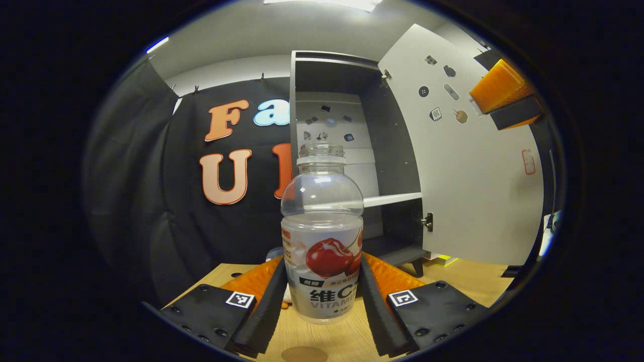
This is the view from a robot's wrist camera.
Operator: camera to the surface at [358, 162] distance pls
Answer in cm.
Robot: 66.8 cm or so.
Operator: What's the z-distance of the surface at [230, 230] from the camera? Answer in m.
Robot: It's 0.696 m away.
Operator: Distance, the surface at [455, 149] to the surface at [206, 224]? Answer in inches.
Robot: Approximately 41.8 in.
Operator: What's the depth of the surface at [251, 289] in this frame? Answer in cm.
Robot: Estimated at 7.6 cm.
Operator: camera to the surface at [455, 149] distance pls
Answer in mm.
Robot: 263 mm or so.
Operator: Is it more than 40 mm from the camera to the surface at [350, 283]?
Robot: Yes
